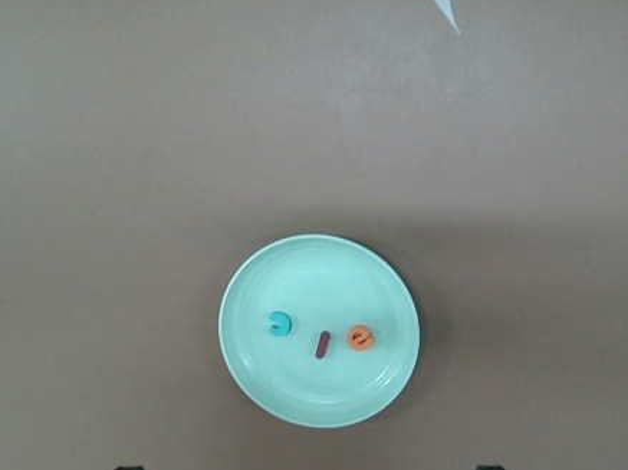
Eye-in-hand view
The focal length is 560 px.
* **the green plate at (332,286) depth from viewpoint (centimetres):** 54.7
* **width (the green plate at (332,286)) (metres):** 0.197
